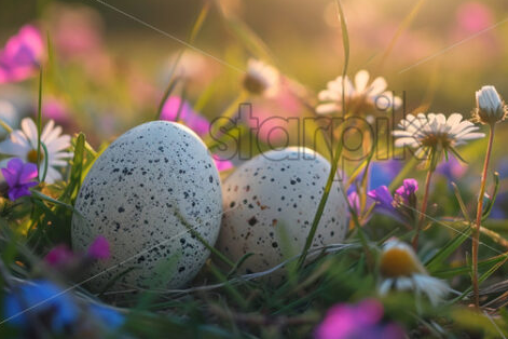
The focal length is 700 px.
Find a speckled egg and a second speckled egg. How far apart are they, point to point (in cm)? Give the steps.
Speckled egg: at (150, 207), depth ~ 17.3 cm
Second speckled egg: at (278, 207), depth ~ 18.8 cm
Offset in the image plane ~ 3.1 cm
Depth offset = 18.8 - 17.3 = 1.5 cm
Total distance = sqrt(offset in the image plane**2 + depth offset**2) = sqrt(3.1**2 + 1.5**2) = 3.4 cm
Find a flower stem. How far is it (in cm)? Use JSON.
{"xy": [479, 216], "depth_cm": 15.7}
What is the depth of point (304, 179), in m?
0.193
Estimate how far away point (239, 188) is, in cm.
19.4
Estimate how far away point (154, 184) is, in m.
0.175
